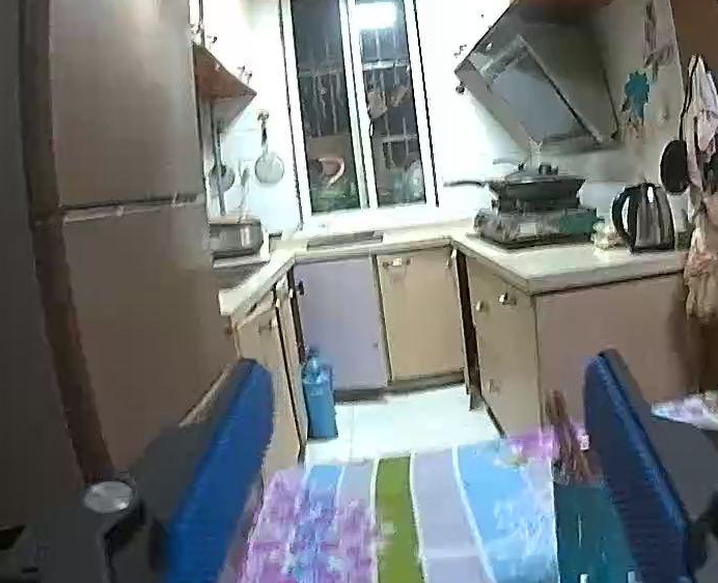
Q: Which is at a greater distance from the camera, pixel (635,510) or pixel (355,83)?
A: Pixel (355,83) is farther.
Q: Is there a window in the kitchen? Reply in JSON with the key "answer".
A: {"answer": "yes"}
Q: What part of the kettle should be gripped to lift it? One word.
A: Handle
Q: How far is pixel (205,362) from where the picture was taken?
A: Roughly 1.17m from the viewpoint.
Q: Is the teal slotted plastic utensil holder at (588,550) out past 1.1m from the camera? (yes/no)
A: No.
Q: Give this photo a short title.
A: Small kitchen at night
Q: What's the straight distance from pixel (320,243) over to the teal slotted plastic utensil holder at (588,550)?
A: 2.95m
